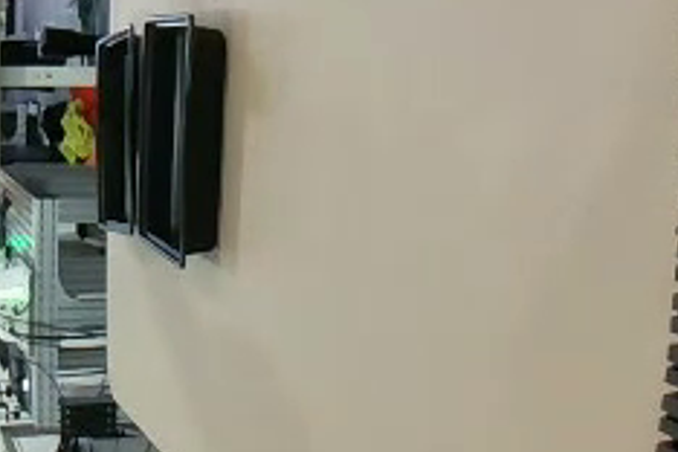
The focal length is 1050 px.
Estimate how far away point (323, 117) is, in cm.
60.2
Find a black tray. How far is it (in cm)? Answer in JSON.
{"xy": [183, 53], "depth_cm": 78.6}
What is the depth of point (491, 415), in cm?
44.3
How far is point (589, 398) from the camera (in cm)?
37.7
